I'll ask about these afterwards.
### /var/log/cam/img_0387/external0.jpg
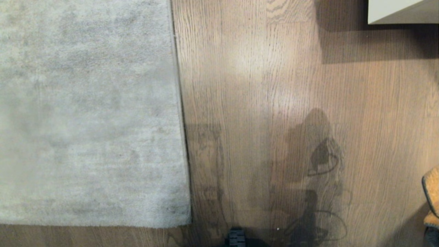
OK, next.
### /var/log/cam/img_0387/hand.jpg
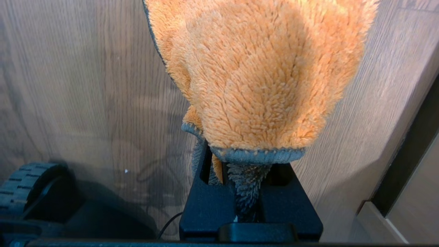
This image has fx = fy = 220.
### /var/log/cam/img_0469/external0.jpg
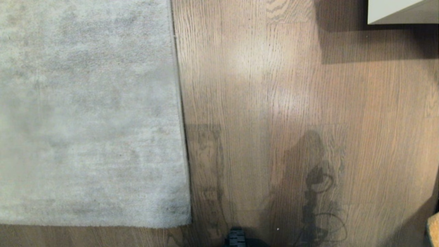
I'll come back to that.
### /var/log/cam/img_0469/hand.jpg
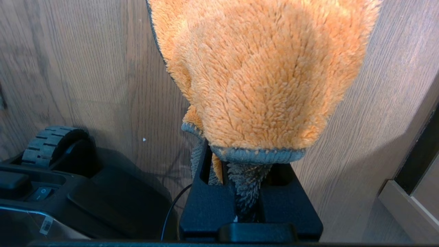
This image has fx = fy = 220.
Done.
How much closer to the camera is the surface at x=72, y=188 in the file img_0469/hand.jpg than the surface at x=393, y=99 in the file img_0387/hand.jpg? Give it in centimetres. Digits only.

10.6

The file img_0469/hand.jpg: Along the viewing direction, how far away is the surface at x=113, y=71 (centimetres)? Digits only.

44.2

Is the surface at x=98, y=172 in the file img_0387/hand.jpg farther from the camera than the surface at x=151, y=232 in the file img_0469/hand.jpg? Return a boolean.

true

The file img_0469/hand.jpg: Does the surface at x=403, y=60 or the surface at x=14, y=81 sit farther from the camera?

surface at x=14, y=81

